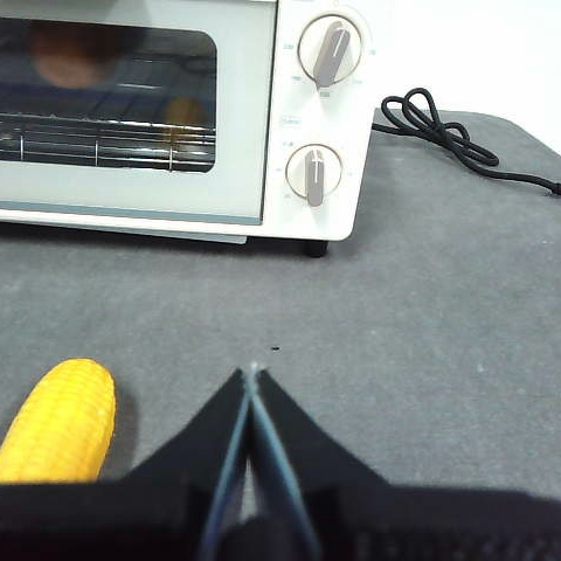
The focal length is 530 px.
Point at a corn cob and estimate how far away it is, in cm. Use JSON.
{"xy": [59, 427], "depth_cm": 20.6}
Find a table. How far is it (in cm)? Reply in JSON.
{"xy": [433, 304], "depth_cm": 36.7}
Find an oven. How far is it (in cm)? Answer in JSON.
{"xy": [248, 142], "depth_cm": 33.9}
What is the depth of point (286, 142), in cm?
33.6
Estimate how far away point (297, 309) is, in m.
0.352
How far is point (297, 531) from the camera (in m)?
0.077
